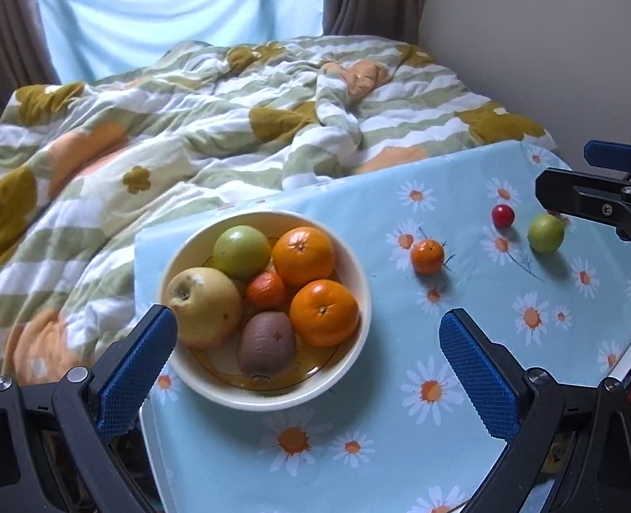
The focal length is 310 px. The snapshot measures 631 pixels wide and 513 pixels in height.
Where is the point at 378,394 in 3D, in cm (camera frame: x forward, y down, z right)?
(26.5, 12.8, 5.8)

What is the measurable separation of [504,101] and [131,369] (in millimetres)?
1267

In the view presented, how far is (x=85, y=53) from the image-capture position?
88.9 centimetres

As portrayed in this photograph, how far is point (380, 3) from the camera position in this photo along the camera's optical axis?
1.075 m

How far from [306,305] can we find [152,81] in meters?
0.835

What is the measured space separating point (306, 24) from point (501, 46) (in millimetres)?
940

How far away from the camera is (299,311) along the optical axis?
25.7 cm

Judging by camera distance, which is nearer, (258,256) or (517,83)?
(258,256)

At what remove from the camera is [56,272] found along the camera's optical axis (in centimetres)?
49.1

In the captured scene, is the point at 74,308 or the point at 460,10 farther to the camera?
the point at 460,10

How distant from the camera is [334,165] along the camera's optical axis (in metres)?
0.603

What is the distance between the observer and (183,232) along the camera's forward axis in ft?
1.162

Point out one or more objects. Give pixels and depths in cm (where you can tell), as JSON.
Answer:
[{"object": "table", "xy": [363, 492]}, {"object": "small green fruit", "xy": [546, 234], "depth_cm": 31.1}, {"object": "cream bowl", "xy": [353, 266], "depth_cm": 29.4}, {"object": "mandarin", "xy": [427, 257], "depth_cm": 31.0}, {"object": "rumpled flowered quilt", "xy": [211, 137], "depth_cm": 66.4}, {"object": "red fruit", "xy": [502, 216], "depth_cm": 34.8}]

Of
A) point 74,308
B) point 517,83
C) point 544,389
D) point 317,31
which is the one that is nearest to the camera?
point 544,389

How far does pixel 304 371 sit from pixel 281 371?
0.031 meters

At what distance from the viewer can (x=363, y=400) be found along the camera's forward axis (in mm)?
262

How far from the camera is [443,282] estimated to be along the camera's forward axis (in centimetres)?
32.4

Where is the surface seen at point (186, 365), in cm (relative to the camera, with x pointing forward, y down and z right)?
(24.6, 9.8, -11.1)
